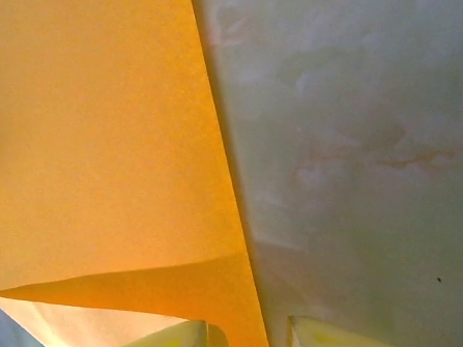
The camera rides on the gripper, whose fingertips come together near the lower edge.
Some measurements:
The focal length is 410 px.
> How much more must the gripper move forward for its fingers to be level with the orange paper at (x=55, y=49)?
about 6.6 centimeters
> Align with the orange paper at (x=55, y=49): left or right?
left
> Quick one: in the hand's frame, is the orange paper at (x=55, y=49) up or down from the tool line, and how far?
5.6 centimeters up
